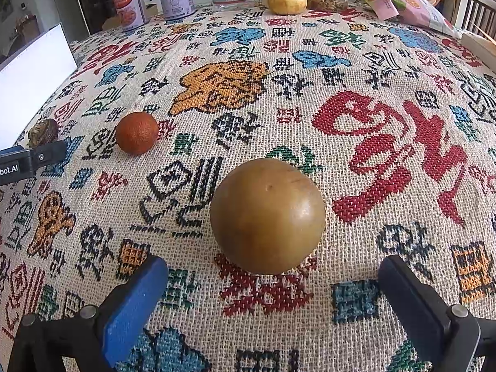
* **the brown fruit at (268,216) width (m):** 0.045
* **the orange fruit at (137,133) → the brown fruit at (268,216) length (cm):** 11.6
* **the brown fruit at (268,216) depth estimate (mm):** 86
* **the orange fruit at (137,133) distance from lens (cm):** 14.6
